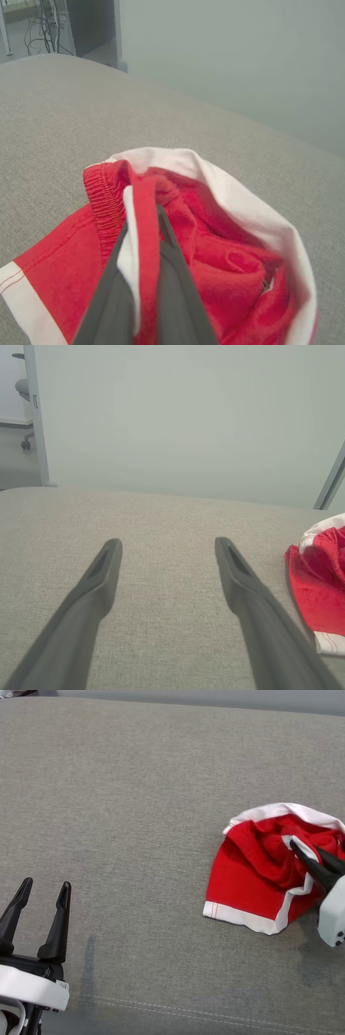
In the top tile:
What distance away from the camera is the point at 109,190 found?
0.16 m

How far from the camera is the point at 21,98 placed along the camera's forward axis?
13.95 inches

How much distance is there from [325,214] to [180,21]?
63.3 cm

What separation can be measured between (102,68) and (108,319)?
1.646 ft

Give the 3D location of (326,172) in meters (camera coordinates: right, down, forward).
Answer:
(0.178, 0.001, 0.297)

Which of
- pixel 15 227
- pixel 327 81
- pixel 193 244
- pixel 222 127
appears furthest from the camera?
pixel 327 81

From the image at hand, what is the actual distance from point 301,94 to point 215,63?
0.757 feet

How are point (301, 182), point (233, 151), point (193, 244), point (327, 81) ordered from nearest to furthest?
point (193, 244)
point (301, 182)
point (233, 151)
point (327, 81)

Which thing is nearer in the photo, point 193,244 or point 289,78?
point 193,244

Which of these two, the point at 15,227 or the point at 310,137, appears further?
the point at 310,137

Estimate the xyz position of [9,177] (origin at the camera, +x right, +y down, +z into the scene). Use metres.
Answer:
(-0.176, 0.005, 0.235)

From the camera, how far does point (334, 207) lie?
25.2 cm

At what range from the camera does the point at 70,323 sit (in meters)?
0.15

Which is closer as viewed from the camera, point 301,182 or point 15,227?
point 15,227

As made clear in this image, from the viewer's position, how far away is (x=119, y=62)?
88.3 centimetres

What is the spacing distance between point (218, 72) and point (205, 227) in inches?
24.78

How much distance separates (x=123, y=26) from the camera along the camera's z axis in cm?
79.3

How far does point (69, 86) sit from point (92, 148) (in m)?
0.18

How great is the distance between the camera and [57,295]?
0.518ft

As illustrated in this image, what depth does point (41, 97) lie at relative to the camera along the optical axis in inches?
14.09

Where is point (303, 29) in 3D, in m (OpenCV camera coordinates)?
(0.266, -0.290, 0.532)

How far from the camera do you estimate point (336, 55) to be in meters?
0.52

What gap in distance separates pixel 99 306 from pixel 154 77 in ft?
2.78
